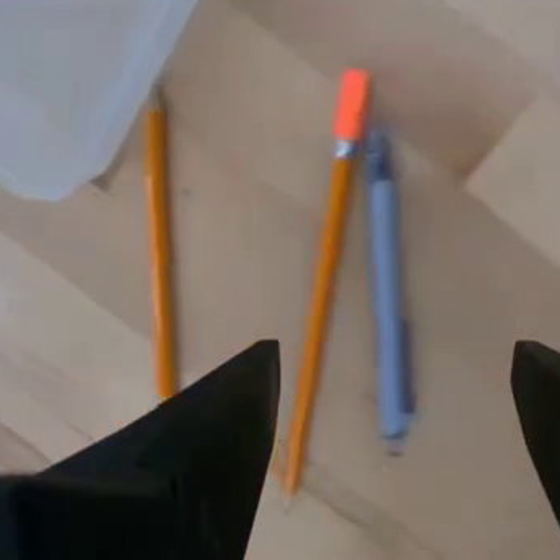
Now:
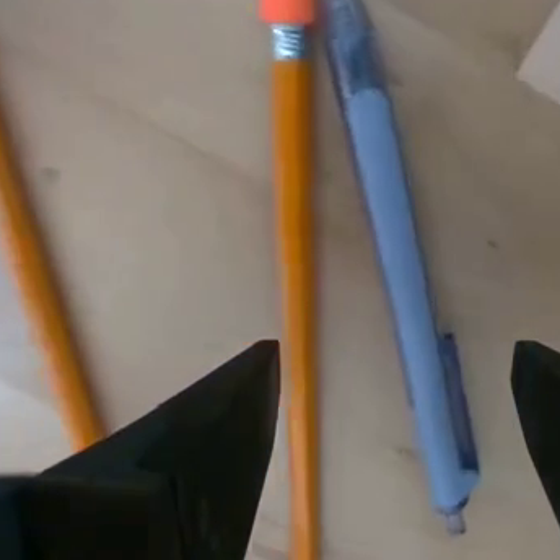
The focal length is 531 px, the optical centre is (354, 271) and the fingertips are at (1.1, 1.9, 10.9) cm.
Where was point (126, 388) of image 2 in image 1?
[198, 335]
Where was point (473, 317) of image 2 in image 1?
[423, 313]
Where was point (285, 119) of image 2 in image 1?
[335, 188]
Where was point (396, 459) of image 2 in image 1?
[360, 401]
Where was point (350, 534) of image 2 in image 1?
[325, 450]
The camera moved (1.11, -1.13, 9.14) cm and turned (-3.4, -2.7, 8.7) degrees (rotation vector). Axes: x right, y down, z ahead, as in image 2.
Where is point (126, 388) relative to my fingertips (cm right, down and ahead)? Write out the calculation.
Match in image 1: (198, 335)
Lens distortion: small
With the camera's turn undone = (198, 335) rotated by (3.4, 2.7, -8.7) degrees = (235, 323)
Parallax in x = 235 - 126 = 109 px
Pixels from centre = 235 - 354 = -119 px
Depth = (focal length * move right - pixels from centre * move ahead) / parallax = (531 * 1.11 - (-119) * 9.14) / 109 = (589.41 - (-1087.66)) / 109 = 1677.07 / 109 = 15.4 cm
Right of the camera = (x - centre x) * depth / focal length = (126 - 354) * 15.4 / 531 = -6.6 cm
Down from the camera = (y - centre y) * depth / focal length = (388 - 271) * 15.4 / 531 = 3.4 cm
Offset = (right, down, depth) - fingertips = (-6.6, 3.4, 15.4) - (1.1, 1.9, 10.9) = (-7.7, 1.5, 4.5) cm
If I closed now, would that point be between the fingertips? no
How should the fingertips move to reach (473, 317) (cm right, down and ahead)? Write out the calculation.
Match in image 1: (423, 313)
Lens distortion: small
With the camera's turn undone = (423, 313) rotated by (3.4, 2.7, -8.7) degrees = (452, 269)
Parallax in y = 269 - 317 = -48 px
Pixels from centre = 269 - 271 = -2 px
Depth = (focal length * move down - pixels from centre * move ahead) / parallax = (531 * (-1.13) - (-2) * 9.14) / (-48) = (-600.03 - (-18.28)) / (-48) = -581.75 / (-48) = 12.1 cm
Right of the camera = (x - centre x) * depth / focal length = (473 - 354) * 12.1 / 531 = 2.7 cm
Down from the camera = (y - centre y) * depth / focal length = (317 - 271) * 12.1 / 531 = 1.0 cm
Offset = (right, down, depth) - fingertips = (2.7, 1.0, 12.1) - (1.1, 1.9, 10.9) = (1.6, -0.9, 1.2) cm
If I closed now, would that point be between the fingertips? maybe
